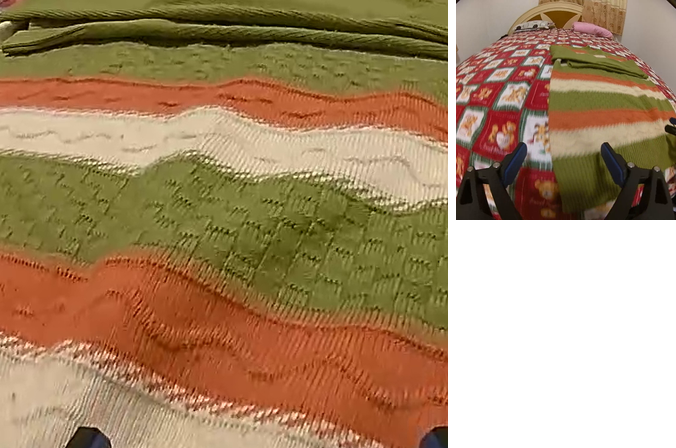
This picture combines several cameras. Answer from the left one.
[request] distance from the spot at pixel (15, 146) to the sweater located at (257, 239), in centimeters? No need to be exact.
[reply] approx. 14 centimetres
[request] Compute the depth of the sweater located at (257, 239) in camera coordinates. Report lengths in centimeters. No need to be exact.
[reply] approx. 15 centimetres
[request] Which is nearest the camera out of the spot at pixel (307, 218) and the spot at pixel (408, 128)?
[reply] the spot at pixel (307, 218)
